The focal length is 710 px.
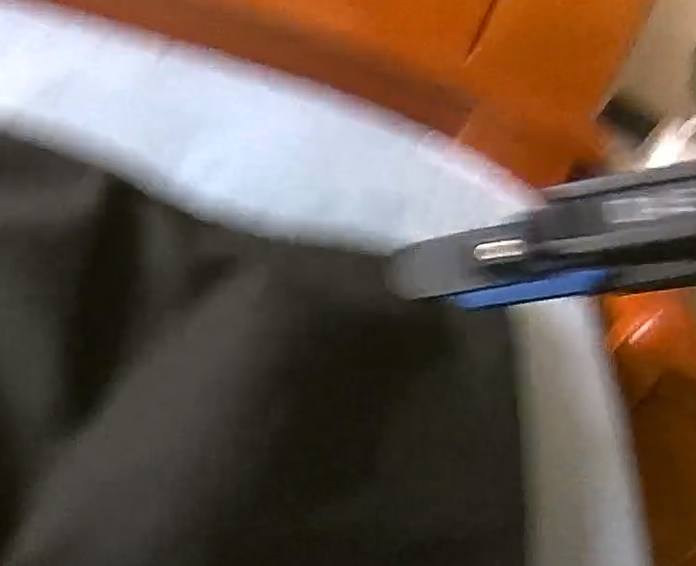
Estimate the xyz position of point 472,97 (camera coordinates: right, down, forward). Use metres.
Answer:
(0.094, -0.140, 0.512)

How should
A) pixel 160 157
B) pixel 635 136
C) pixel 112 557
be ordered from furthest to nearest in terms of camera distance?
pixel 635 136 > pixel 160 157 > pixel 112 557

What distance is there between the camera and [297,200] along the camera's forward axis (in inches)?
14.49

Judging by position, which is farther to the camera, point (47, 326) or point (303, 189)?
point (303, 189)

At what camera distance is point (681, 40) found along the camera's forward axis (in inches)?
23.70

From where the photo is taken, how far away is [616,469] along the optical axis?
0.987 ft

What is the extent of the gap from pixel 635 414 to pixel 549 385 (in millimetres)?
179

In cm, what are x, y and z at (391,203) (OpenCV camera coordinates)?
(2.6, -4.7, 41.0)

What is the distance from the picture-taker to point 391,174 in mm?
441

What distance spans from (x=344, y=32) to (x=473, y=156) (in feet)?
0.435

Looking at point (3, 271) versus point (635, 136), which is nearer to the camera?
point (3, 271)

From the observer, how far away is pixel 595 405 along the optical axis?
0.333 metres

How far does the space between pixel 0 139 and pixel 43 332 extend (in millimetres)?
84

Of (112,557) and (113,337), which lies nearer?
(112,557)

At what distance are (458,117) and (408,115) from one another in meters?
0.038

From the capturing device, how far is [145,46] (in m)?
0.476

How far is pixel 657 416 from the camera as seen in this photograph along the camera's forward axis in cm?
46.6

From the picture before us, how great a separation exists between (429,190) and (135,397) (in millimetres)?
304

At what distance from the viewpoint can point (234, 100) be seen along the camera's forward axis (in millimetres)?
445

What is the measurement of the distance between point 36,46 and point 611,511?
430mm

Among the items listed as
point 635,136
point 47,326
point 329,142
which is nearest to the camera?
point 47,326

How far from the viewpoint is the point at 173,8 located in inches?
19.31

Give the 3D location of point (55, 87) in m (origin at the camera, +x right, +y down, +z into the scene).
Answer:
(-0.166, -0.121, 0.382)
